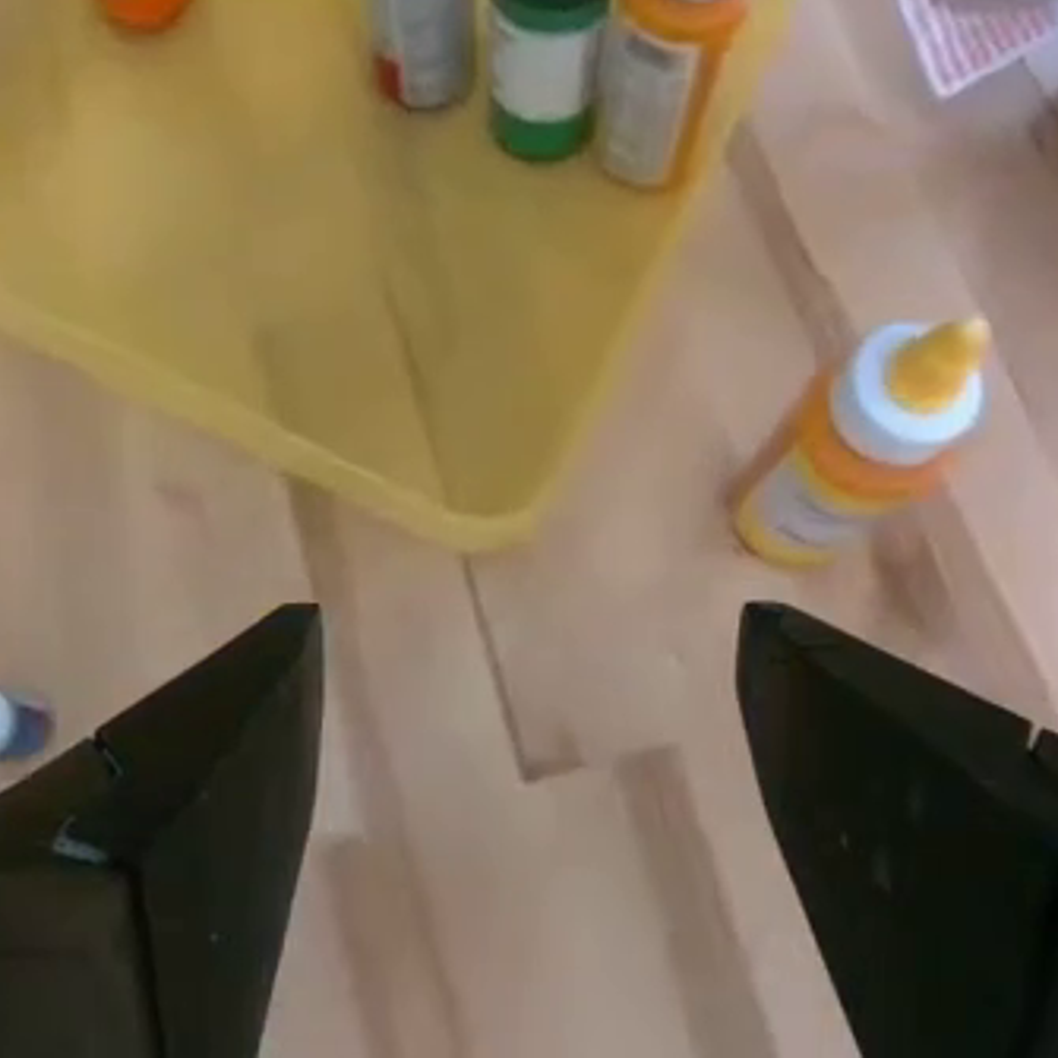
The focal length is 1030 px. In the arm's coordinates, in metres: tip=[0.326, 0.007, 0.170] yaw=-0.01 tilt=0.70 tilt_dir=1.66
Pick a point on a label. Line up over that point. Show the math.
Label: at (655, 64)
Where the gripper would land: (546, 773)
Gap right in the image: about 0.033 m
Gap up in the image: about 0.180 m
Image right, in the arm's axes = (cos(yaw), sin(yaw)) = (cos(-0.01), sin(-0.01)) = (1.000, -0.010)
Image up, in the arm's axes = (-sin(yaw), cos(yaw)) = (0.010, 1.000)
Move = gap right * image right + gap up * image up = 0.033 * (1.000, -0.010) + 0.180 * (0.010, 1.000) = (0.035, 0.180) m
New position = tip + move = (0.326, 0.007) + (0.035, 0.180) = (0.361, 0.187) m
Length of the move = sqrt(0.035^2 + 0.180^2) = 0.183 m
Already lined up (within 0.02 m)? 0.183 >= 0.02, so no
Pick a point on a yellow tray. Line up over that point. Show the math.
Yellow tray: at (276, 247)
Where the gripper would land: (546, 773)
Gap right in the image: about -0.083 m
Gap up in the image: about 0.162 m
Image right, in the arm's axes = (cos(yaw), sin(yaw)) = (cos(-0.01), sin(-0.01)) = (1.000, -0.010)
Image up, in the arm's axes = (-sin(yaw), cos(yaw)) = (0.010, 1.000)
Move = gap right * image right + gap up * image up = -0.083 * (1.000, -0.010) + 0.162 * (0.010, 1.000) = (-0.081, 0.163) m
New position = tip + move = (0.326, 0.007) + (-0.081, 0.163) = (0.245, 0.170) m
Length of the move = sqrt((-0.081)^2 + 0.163^2) = 0.182 m
Already lined up (within 0.02 m)? 0.182 >= 0.02, so no
